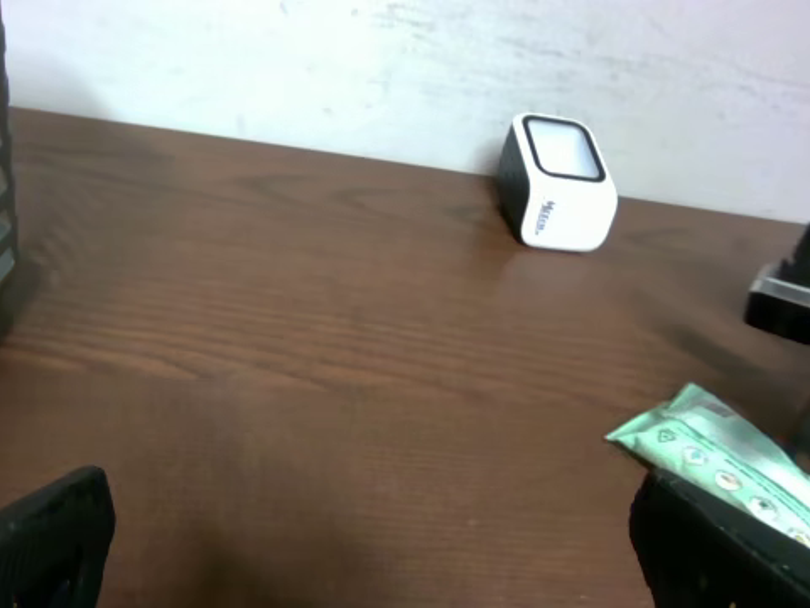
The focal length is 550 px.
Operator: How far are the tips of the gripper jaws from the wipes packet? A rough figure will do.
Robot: 29 cm
